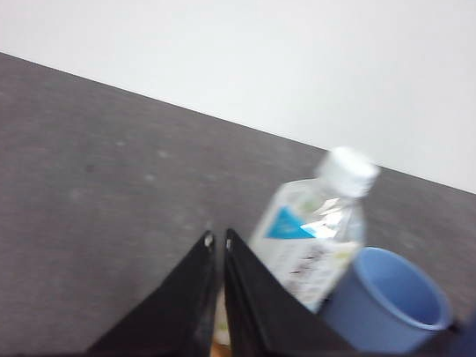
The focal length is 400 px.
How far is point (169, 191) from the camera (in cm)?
52.7
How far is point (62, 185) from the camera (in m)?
0.460
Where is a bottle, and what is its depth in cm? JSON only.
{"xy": [308, 235], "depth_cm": 24.3}
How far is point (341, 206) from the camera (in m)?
0.249
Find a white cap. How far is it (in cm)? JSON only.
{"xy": [346, 169], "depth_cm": 24.3}
